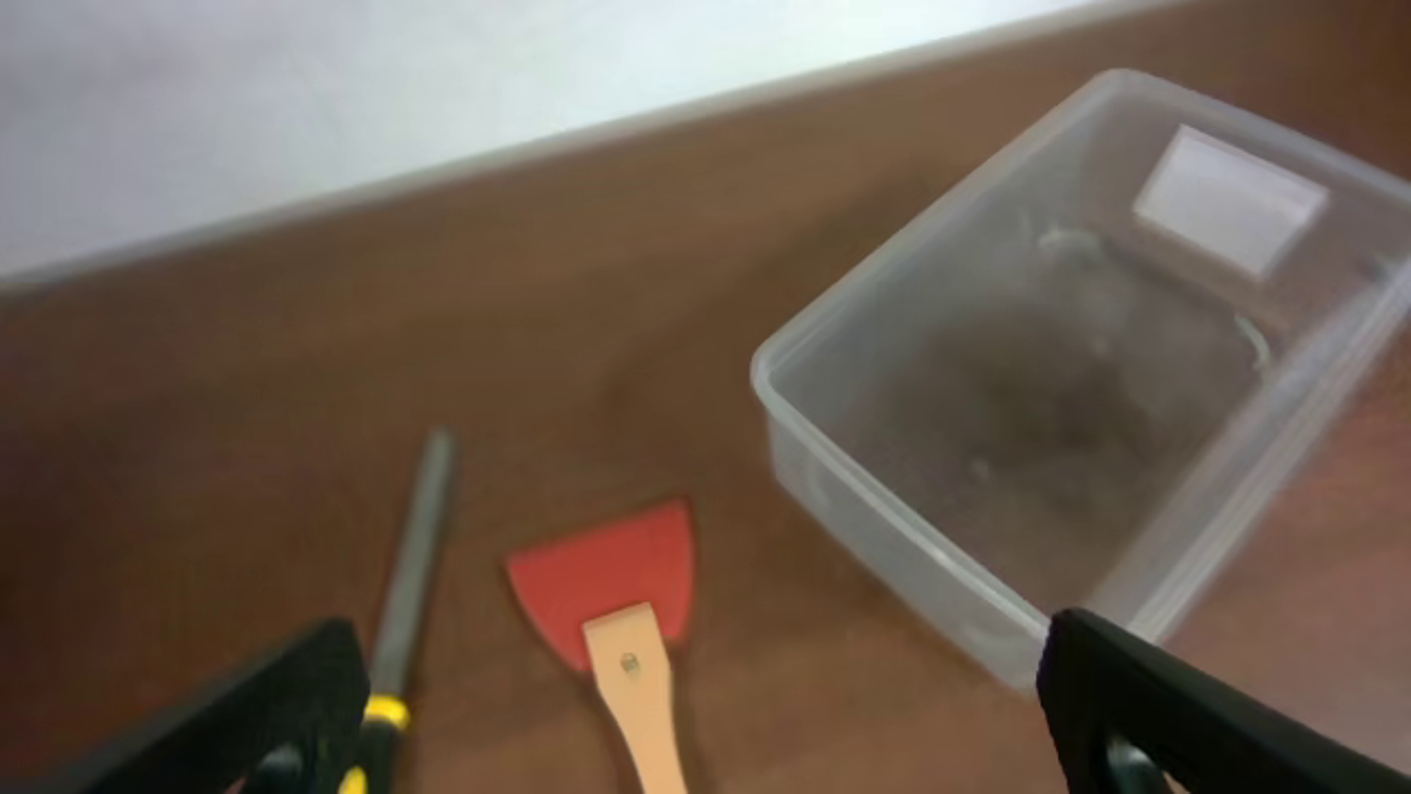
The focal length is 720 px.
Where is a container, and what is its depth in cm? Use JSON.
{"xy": [1054, 389], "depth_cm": 41.6}
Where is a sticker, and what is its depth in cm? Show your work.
Position in the image: (1222, 199)
Edge pixels: (1208, 250), (1254, 157)
Apparent size = sqrt((1254 - 1208)^2 + (250 - 157)^2) = 104 px
Real size: about 5.9 cm
Distance = focal length * real size / apparent size = 720 * 5.9 / 104 = 40.8 cm
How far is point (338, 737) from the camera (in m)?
0.089
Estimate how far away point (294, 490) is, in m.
0.413
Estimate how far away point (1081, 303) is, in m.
0.450
